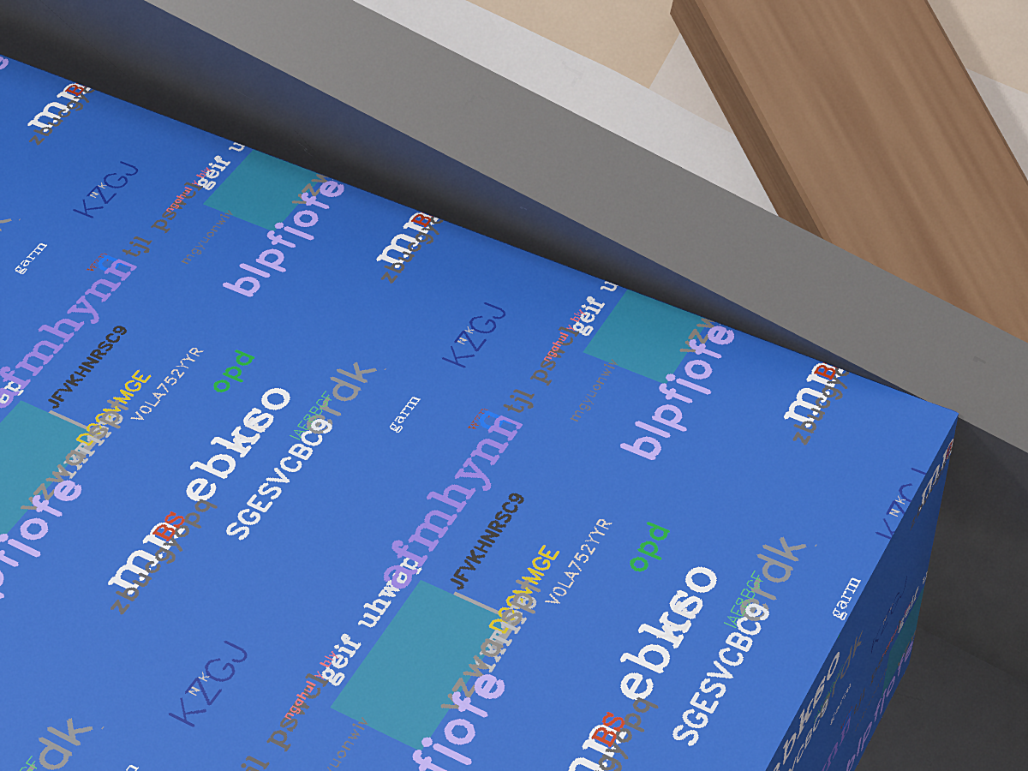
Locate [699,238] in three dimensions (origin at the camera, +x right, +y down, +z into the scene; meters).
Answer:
(0.021, -0.017, 0.229)

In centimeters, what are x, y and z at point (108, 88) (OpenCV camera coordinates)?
(-5.9, -4.3, 29.2)

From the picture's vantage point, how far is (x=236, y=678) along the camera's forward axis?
206 mm

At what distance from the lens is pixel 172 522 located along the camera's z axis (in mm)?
219

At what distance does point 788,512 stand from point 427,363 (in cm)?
4.6

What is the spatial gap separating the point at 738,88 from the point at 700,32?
0.053ft

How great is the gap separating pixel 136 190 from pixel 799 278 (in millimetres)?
86

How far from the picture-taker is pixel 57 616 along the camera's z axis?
212 mm

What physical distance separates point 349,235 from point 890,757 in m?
0.188

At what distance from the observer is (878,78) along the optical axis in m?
0.385

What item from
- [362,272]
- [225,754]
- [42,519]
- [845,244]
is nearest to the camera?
[225,754]

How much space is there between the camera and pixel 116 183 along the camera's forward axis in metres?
0.255

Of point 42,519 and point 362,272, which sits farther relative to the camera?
point 362,272

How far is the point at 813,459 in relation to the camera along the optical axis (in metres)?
0.221

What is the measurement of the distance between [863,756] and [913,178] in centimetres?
11.1

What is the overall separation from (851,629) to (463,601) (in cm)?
4.1

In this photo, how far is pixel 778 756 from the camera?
200 millimetres

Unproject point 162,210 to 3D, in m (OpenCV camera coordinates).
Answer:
(-0.044, -0.022, 0.251)

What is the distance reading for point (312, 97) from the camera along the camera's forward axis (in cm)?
23.6

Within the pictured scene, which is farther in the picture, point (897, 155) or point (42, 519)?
point (897, 155)

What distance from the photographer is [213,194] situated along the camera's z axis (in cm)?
25.3

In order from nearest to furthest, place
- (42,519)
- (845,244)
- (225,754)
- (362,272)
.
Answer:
1. (225,754)
2. (42,519)
3. (362,272)
4. (845,244)
